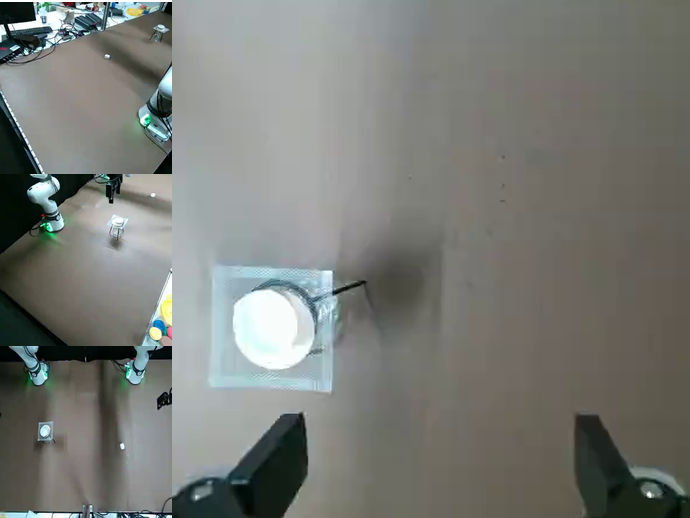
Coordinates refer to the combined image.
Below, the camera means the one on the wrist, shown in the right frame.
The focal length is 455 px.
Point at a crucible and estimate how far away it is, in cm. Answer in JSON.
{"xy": [272, 324], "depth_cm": 45.2}
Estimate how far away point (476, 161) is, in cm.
58.1
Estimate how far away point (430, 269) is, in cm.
58.9
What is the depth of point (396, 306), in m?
0.593
